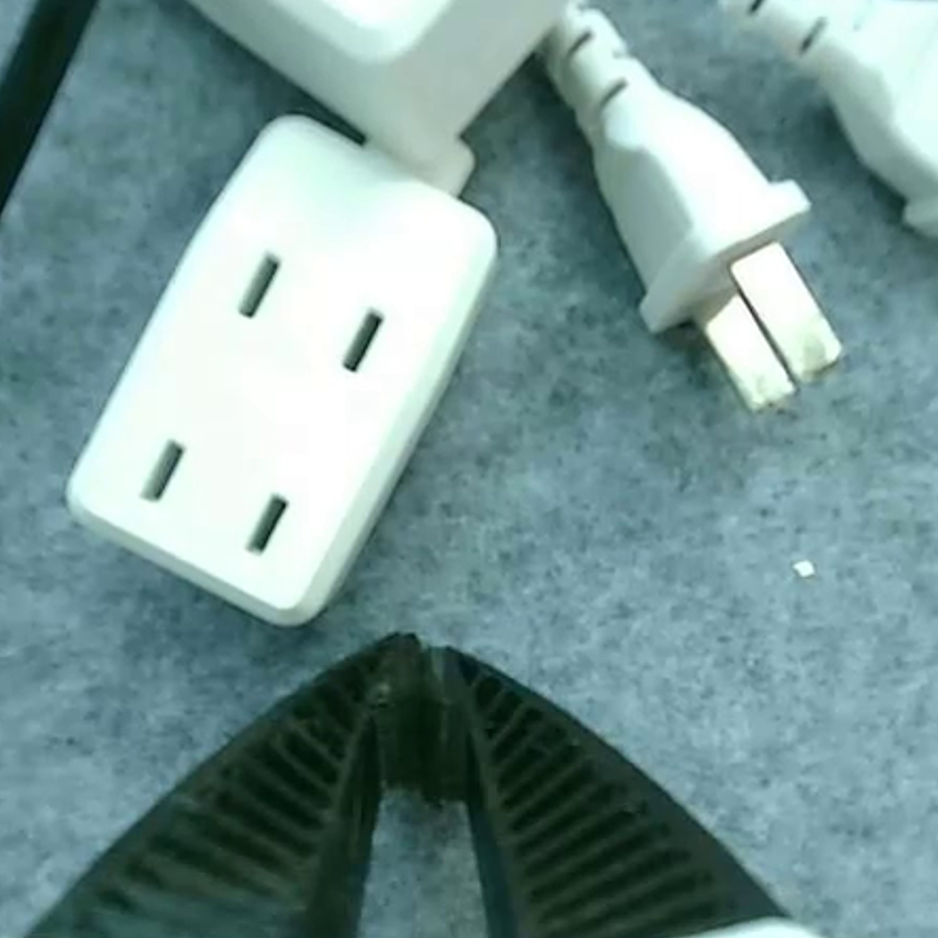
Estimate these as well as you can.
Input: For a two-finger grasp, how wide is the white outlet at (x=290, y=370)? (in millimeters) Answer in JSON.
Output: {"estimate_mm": 31}
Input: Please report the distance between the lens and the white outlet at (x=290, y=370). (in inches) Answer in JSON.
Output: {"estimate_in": 4.0}
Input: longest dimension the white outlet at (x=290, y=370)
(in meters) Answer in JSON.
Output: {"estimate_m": 0.050}
